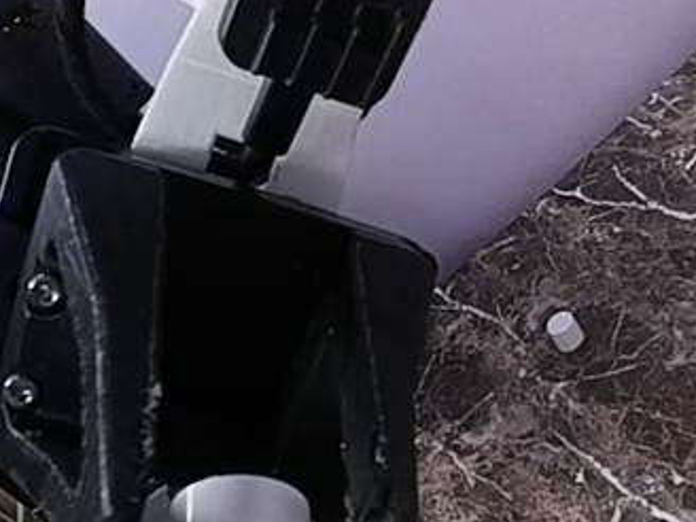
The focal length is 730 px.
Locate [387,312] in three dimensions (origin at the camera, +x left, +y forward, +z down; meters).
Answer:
(-0.007, 0.131, 0.009)

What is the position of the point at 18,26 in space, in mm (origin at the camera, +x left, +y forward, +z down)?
(99, 198, -73)

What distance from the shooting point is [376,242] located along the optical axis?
0.149 metres

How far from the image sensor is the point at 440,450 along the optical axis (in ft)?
1.851

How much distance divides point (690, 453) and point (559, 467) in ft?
0.315

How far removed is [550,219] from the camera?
0.701 metres

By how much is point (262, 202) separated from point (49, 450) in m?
0.065

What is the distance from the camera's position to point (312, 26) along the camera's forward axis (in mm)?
139

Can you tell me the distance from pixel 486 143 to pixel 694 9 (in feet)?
1.097

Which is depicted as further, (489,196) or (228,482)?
(489,196)

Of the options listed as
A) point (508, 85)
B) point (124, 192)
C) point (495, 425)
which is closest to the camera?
point (124, 192)

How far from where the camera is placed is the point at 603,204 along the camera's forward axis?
2.174 feet

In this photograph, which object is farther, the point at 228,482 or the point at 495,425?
the point at 495,425

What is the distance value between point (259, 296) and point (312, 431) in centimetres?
3.1

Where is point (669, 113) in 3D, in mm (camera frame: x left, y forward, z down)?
(-333, 694, -150)

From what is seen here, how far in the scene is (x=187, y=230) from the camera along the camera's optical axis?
14.7cm

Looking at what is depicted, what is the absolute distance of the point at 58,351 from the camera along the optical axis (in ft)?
0.438

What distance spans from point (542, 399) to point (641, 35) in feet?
1.541

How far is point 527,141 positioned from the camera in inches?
29.90

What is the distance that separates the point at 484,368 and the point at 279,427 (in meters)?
0.467

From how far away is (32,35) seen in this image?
0.659ft

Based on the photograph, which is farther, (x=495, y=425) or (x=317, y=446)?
(x=495, y=425)

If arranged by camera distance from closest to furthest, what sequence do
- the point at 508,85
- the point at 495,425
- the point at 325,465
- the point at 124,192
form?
the point at 124,192
the point at 325,465
the point at 495,425
the point at 508,85
